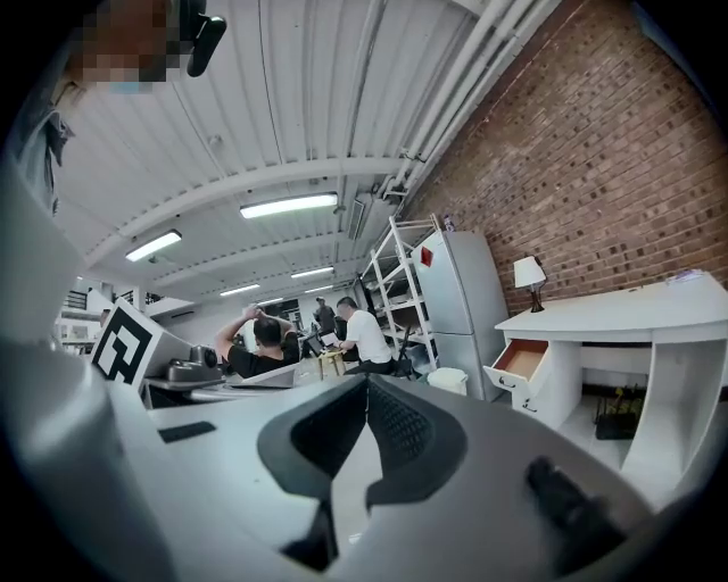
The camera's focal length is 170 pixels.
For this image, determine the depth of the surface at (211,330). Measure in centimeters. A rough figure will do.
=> In camera coordinates, the surface at (211,330) has a depth of 391 centimeters.
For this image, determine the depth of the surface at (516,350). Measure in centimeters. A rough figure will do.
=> In camera coordinates, the surface at (516,350) has a depth of 89 centimeters.
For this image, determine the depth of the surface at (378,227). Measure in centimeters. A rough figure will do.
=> In camera coordinates, the surface at (378,227) has a depth of 338 centimeters.
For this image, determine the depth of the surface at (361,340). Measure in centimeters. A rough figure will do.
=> In camera coordinates, the surface at (361,340) has a depth of 170 centimeters.
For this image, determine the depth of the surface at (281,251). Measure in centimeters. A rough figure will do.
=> In camera coordinates, the surface at (281,251) has a depth of 359 centimeters.
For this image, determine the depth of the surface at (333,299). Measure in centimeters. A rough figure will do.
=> In camera coordinates, the surface at (333,299) has a depth of 453 centimeters.
